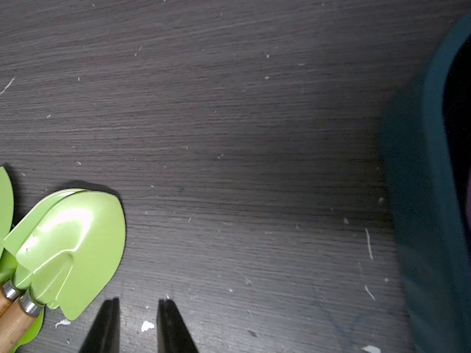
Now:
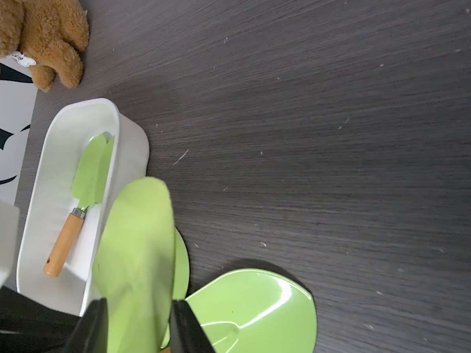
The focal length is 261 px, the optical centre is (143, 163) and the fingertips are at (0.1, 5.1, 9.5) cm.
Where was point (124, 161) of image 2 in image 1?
out of view
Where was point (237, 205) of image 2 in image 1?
[58, 130]
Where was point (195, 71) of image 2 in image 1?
out of view
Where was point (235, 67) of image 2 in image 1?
out of view
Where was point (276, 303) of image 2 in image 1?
[94, 215]
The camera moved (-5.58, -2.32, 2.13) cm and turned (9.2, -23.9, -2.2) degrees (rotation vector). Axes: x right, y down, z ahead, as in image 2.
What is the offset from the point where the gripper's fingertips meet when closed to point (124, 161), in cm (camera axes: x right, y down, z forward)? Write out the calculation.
In image 1: out of view, so can't triangulate
Estimated depth ≈ 26.5 cm
Right of the camera = (x − centre x) × depth / focal length = (124 − 143) × 26.5 / 261 = -1.9 cm
Down from the camera = (y − centre y) × depth / focal length = (161 − 163) × 26.5 / 261 = -0.2 cm
Offset = (right, down, depth) − fingertips = (-1.9, -0.2, 26.5) − (0.1, 5.1, 9.5) = (-2.0, -5.3, 17.0) cm
Between the fingers? no
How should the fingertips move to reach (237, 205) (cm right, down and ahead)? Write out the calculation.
In image 1: (58, 130)
Lens distortion: small
Without the rotation = (58, 130) rotated by (-9.2, 23.9, 2.2) degrees = (171, 172)
Parallax in x = 171 − 237 = -66 px
Pixels from centre = 171 − 143 = 28 px
Depth = (focal length × move right − pixels from centre × move ahead) / parallax = (261 × (-5.58) − 28 × 2.13) / (-66) = (-1456.38 − 59.64) / (-66) = -1516.02 / (-66) = 23.0 cm
Right of the camera ≈ 8.3 cm
Down from the camera ≈ 3.5 cm
Offset = (right, down, depth) − fingertips = (8.3, 3.5, 23.0) − (0.1, 5.1, 9.5) = (8.2, -1.6, 13.5) cm
Between the fingers? no
